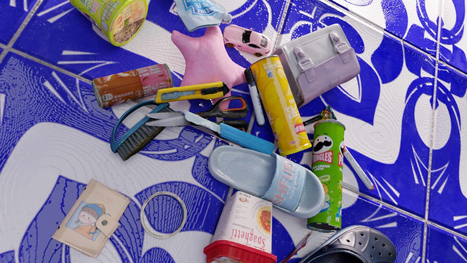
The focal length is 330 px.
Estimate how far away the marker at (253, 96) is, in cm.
73.7
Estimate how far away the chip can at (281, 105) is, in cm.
73.5
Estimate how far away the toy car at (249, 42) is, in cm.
79.4
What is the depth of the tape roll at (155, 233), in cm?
63.0
